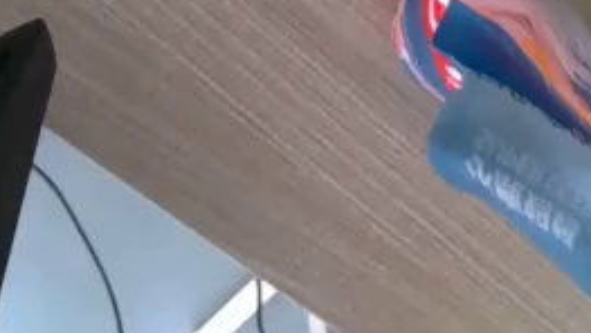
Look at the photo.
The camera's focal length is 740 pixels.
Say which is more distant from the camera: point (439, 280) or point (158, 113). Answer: Point (439, 280)
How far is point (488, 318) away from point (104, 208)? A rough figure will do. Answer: 99 centimetres
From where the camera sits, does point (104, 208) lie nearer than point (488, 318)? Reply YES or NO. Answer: NO
